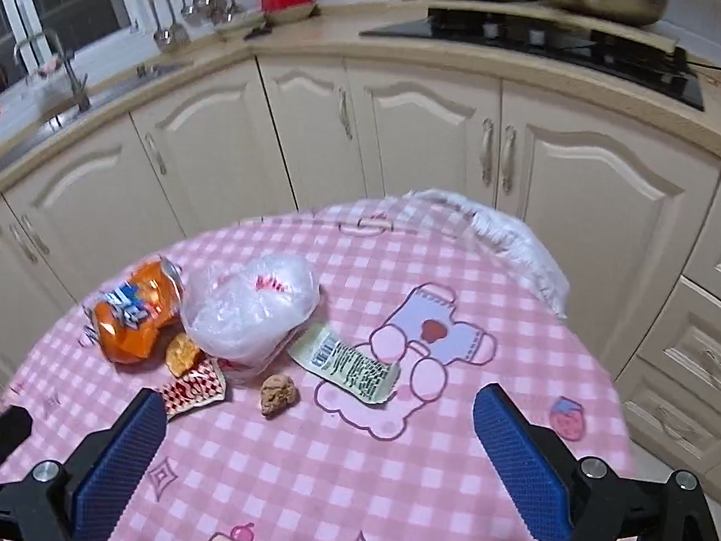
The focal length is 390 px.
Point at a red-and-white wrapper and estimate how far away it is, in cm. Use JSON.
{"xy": [194, 393], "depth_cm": 27.0}
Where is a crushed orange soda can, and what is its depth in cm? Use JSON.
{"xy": [135, 315], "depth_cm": 31.8}
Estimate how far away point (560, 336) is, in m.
0.245
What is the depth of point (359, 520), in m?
0.190
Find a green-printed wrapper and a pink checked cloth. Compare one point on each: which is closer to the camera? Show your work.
Green-printed wrapper: at (349, 368), depth ≈ 26.4 cm
Pink checked cloth: at (380, 495), depth ≈ 19.9 cm
Compare the depths: 19.9 < 26.4
Closer: pink checked cloth
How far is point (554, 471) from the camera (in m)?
0.068
